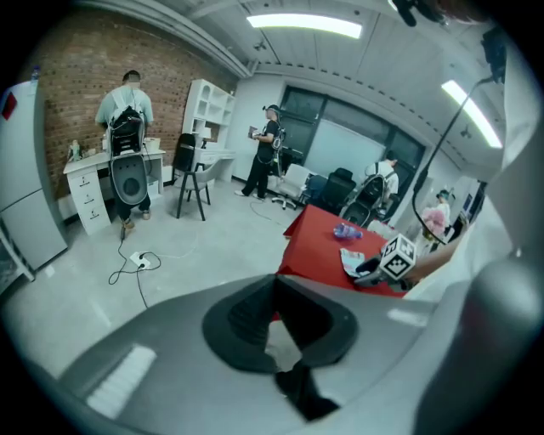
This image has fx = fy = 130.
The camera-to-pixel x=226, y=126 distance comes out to 2.47 m.
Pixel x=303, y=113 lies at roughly 2.51 m from the camera.
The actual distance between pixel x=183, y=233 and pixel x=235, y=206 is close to 0.97 m.
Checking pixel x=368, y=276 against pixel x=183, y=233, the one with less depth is pixel x=368, y=276.
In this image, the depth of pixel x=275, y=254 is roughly 1.46 m.
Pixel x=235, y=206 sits 2.09 m from the camera.
